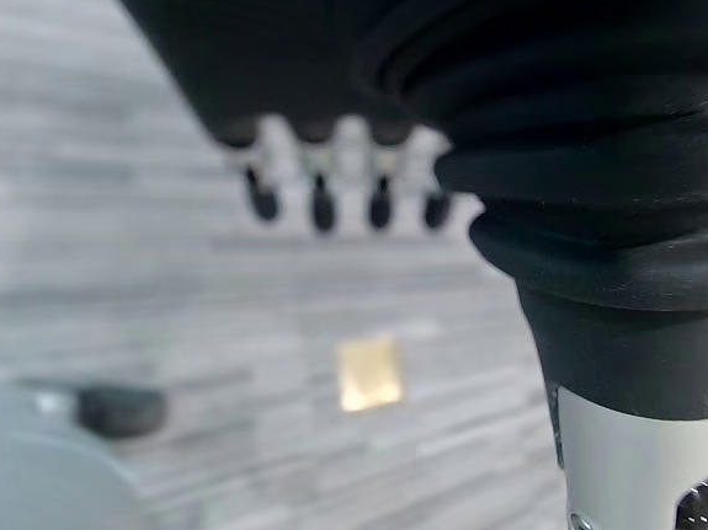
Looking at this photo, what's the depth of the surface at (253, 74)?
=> 99 millimetres
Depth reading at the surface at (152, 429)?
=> 503 millimetres
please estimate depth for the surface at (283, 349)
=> 595 millimetres
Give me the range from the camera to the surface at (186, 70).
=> 87 millimetres
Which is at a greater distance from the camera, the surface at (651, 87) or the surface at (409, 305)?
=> the surface at (409, 305)
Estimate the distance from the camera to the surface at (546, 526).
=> 727 millimetres
